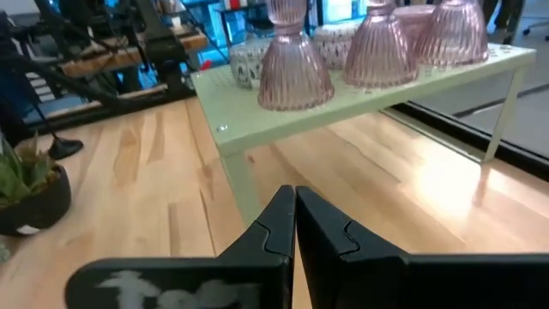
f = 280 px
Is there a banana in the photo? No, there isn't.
Of point (x=296, y=155) and point (x=492, y=213), which sits deeper in the scene? Point (x=296, y=155)
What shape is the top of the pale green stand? A long rectangle
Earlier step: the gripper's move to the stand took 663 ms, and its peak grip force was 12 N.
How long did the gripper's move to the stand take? The move to the stand took 663 ms.
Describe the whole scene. A pale green stand rests on a light wooden surface, with ribbed pink glass pieces and patterned glassware on top of it. A plant in a dark pot is at the left edge, and black gripper jaws reach in from the bottom. Dark equipment and cables are blurred in the background.
How far does the camera sit from the table located at (x=242, y=124) (cm)? Approximately 22.0 cm
Camera distance of point (x=508, y=181) (cm)? Approximately 30.9 cm
